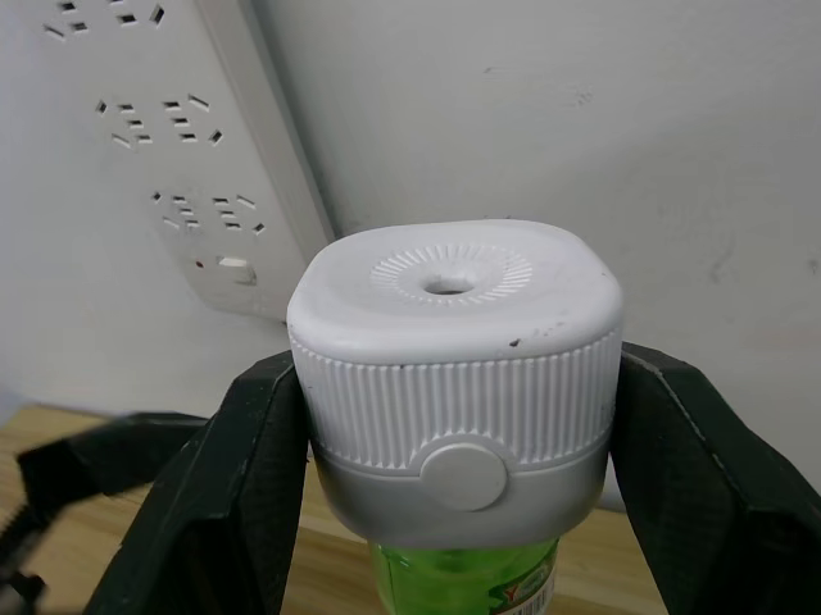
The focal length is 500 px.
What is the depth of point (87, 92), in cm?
19.5
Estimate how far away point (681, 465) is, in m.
0.068
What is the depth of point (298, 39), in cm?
18.3
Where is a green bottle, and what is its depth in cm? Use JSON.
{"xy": [463, 582], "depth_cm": 9.3}
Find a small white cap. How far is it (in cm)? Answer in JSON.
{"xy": [457, 345], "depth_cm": 6.9}
